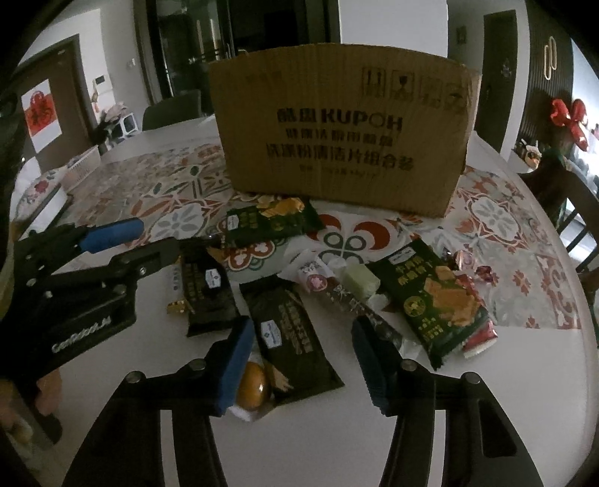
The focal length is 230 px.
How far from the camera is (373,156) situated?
172 millimetres

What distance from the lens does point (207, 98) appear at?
1.36 meters

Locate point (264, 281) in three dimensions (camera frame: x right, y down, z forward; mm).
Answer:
(-28, 17, 163)

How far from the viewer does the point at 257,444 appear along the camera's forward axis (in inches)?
3.72

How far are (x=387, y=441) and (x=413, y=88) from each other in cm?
22.5

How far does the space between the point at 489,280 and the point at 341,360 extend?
142mm

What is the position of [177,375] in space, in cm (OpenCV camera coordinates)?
(-4.5, 4.2, 6.6)

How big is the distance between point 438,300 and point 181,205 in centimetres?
28.4

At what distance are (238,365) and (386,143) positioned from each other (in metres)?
0.18

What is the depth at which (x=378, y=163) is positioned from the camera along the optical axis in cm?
17.6

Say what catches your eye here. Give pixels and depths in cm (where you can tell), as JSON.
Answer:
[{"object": "brown cardboard box", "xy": [337, 131], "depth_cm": 16.5}, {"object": "dark packet", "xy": [295, 337], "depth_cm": 12.8}, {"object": "round golden sweet", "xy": [252, 381], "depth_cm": 10.8}, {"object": "wooden chair", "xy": [575, 201]}]

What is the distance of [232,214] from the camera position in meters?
0.21

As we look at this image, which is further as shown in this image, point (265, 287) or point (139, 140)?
point (139, 140)

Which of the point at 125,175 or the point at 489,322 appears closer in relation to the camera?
the point at 489,322

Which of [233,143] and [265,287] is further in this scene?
[233,143]

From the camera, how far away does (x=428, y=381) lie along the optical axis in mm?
61

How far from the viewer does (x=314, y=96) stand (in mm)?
146

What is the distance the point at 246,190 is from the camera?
24.3cm
